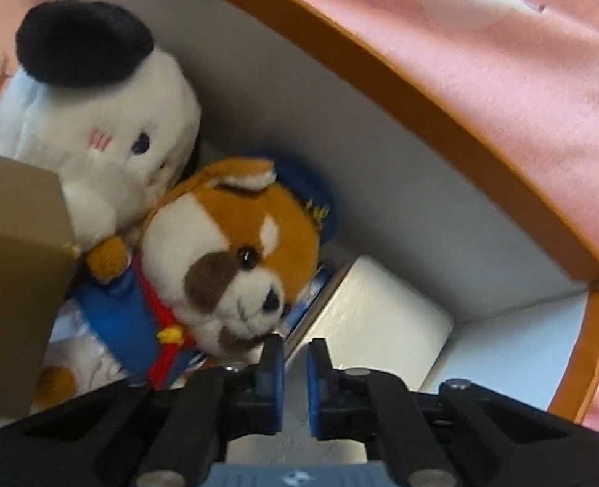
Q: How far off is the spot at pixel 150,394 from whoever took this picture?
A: 0.085 metres
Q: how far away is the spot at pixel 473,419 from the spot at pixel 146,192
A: 0.120 metres
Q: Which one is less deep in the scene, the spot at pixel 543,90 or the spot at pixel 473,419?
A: The spot at pixel 473,419
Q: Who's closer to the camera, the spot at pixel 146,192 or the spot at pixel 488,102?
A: The spot at pixel 146,192
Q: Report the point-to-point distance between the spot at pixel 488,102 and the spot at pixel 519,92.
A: 0.023 metres
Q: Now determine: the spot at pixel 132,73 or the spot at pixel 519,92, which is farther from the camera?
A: The spot at pixel 519,92
